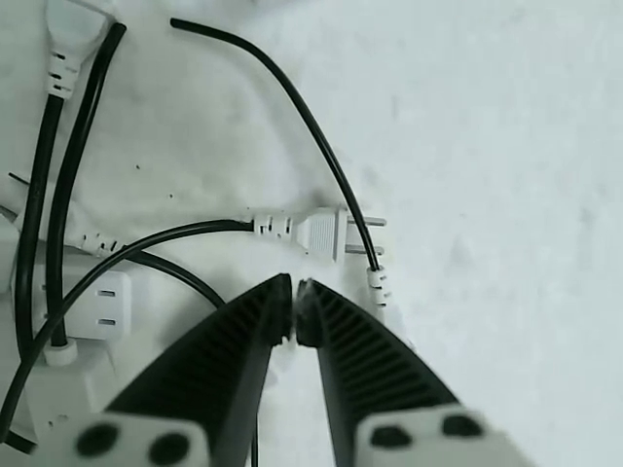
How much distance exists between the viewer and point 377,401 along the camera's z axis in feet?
0.282

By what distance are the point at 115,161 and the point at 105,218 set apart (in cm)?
2.4

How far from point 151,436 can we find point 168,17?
0.151 meters

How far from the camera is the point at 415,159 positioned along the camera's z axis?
17.8 centimetres

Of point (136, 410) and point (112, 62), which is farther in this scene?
point (112, 62)

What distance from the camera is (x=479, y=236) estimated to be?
0.607ft

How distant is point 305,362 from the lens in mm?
196

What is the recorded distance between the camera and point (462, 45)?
16.9 centimetres

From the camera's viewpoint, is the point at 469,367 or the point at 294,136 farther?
the point at 469,367

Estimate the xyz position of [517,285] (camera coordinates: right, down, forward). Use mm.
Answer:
(85, 22, 190)

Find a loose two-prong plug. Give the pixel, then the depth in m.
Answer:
[327, 233], 0.176 m

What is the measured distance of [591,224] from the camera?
0.604 ft

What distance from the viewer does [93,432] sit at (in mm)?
73

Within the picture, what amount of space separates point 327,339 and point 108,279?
0.342 ft

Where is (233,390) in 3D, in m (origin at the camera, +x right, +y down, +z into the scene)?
(-0.018, 0.032, 0.089)

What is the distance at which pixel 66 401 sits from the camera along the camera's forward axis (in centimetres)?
17.8

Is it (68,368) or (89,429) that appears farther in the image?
(68,368)

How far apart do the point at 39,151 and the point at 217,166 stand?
0.067m

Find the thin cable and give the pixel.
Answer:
(300, 105)
